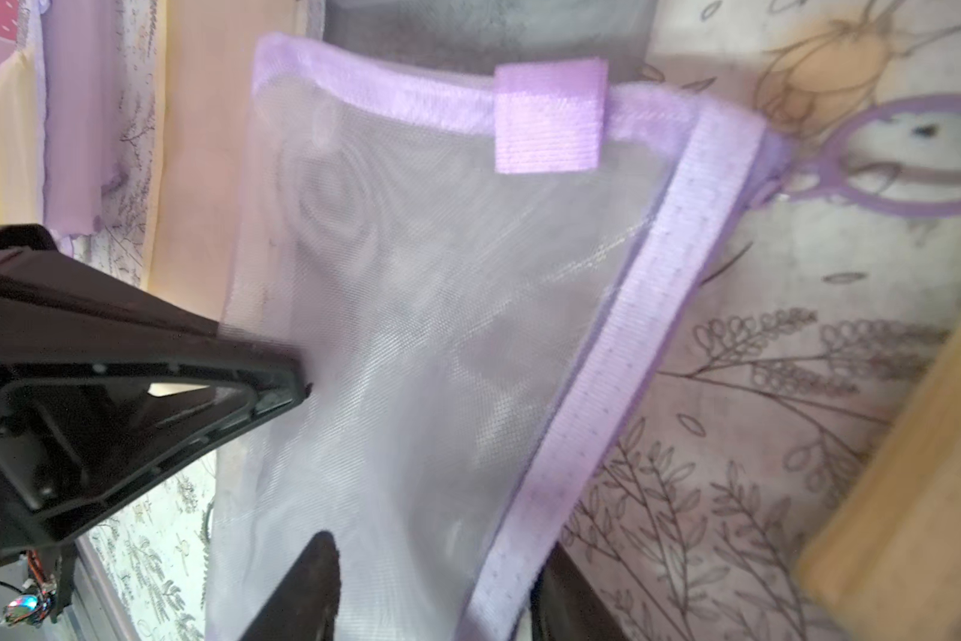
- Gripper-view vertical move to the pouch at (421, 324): Up
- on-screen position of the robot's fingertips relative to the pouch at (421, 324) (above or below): Below
